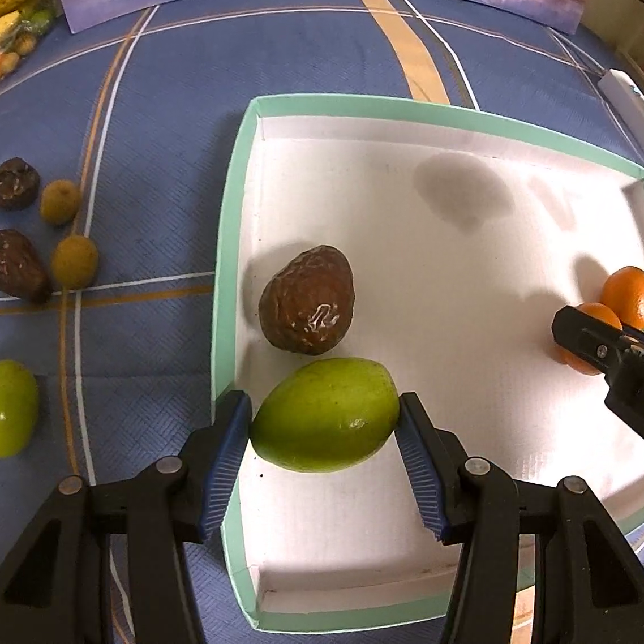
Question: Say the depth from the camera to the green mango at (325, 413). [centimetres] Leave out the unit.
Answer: 10

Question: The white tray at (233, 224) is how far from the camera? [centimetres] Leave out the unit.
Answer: 13

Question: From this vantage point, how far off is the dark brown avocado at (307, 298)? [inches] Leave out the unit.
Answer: 5

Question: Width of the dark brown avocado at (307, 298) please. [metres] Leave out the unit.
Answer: 0.03

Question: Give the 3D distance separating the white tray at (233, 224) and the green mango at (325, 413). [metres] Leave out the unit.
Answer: 0.08

